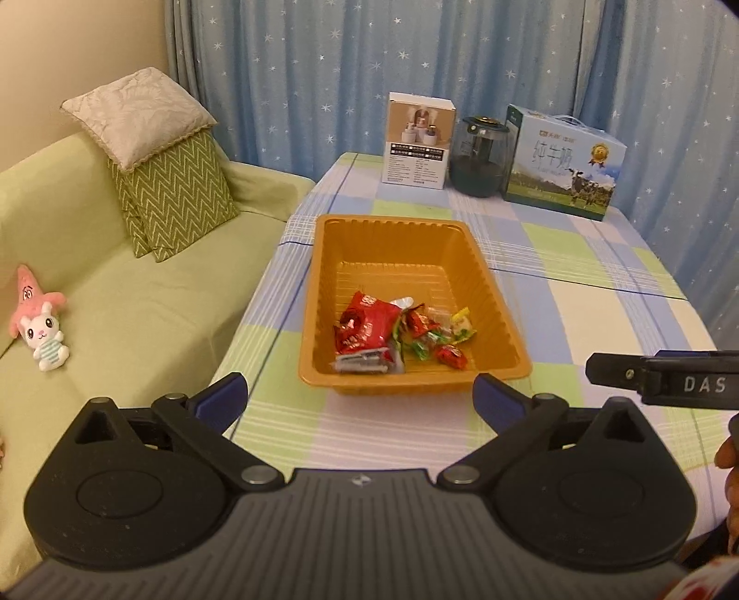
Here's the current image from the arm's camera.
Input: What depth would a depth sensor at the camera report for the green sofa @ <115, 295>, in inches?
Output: approximately 33.8 inches
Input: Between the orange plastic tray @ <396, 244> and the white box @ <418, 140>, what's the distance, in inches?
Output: approximately 11.5 inches
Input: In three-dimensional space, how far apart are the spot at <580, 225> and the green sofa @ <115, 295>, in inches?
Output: approximately 49.6 inches
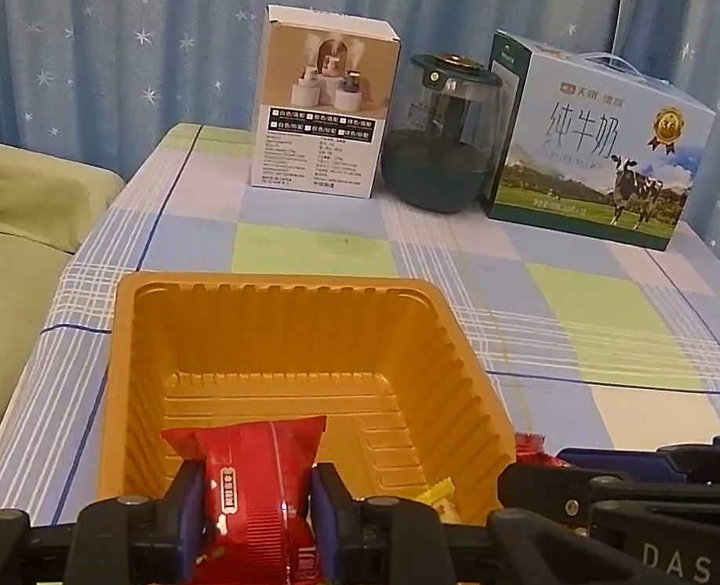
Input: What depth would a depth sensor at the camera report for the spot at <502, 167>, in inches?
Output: approximately 25.0 inches
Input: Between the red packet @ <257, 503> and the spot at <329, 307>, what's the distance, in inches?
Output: approximately 10.0 inches
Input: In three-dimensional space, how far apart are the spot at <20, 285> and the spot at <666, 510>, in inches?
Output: approximately 39.8 inches
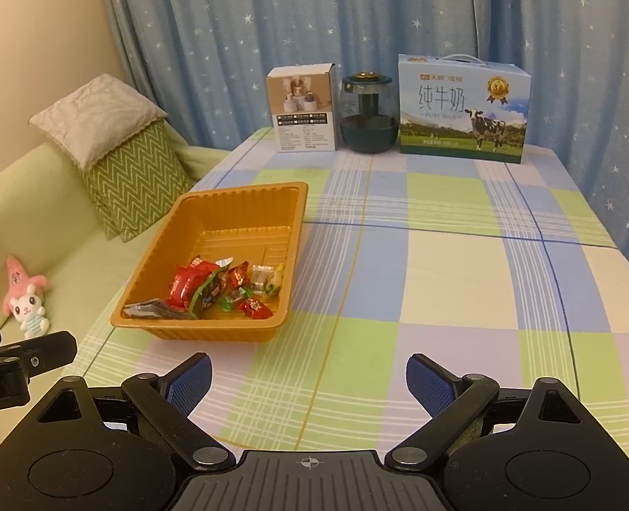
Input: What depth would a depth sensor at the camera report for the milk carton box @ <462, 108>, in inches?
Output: approximately 23.1 inches
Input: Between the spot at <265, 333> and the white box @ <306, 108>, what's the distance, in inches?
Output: approximately 19.8 inches
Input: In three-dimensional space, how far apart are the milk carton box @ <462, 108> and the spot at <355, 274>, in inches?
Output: approximately 16.8 inches
